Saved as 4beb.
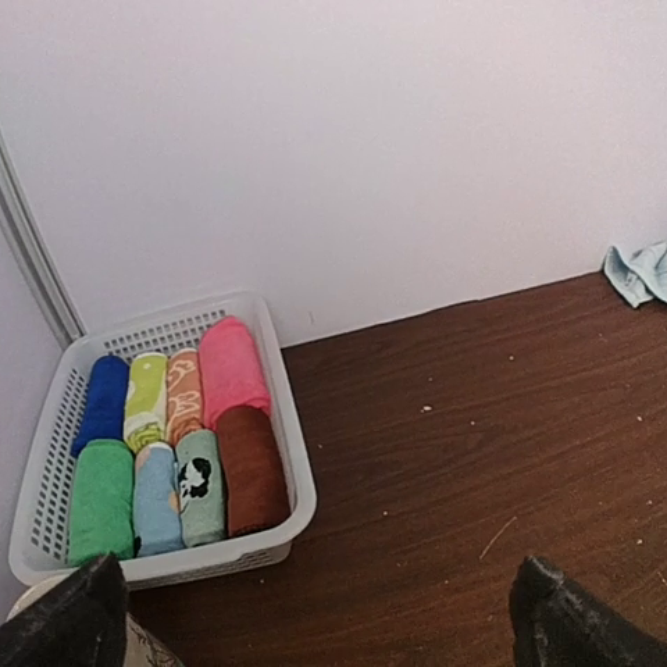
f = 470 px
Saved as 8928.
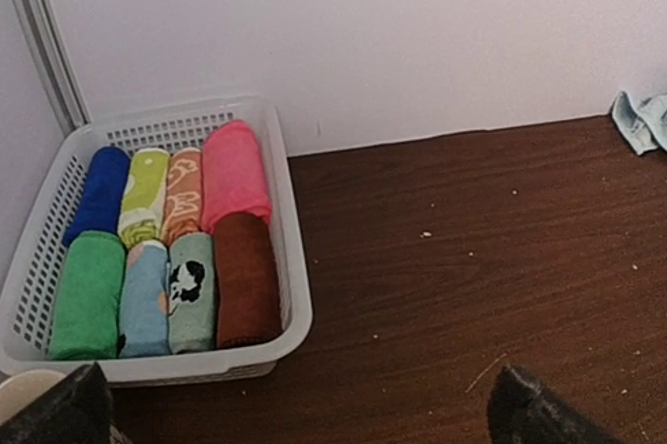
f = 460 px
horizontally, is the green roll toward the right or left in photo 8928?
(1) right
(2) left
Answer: 2
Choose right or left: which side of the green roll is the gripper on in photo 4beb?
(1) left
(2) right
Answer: 2
